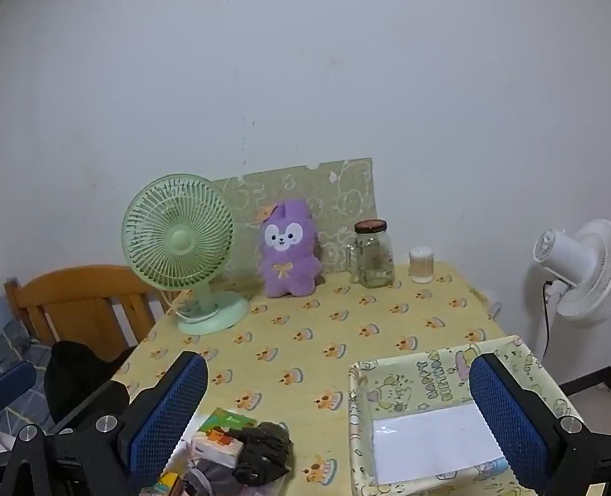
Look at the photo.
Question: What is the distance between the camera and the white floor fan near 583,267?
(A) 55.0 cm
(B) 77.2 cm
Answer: (A)

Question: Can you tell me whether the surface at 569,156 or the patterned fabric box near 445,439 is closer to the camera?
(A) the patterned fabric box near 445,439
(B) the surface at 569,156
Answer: (A)

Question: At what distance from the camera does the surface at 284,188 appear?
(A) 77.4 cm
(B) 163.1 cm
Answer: (A)

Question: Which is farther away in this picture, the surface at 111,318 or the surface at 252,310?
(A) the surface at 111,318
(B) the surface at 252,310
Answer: (A)

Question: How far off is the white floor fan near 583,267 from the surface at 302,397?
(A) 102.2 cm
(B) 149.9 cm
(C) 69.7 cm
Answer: (C)

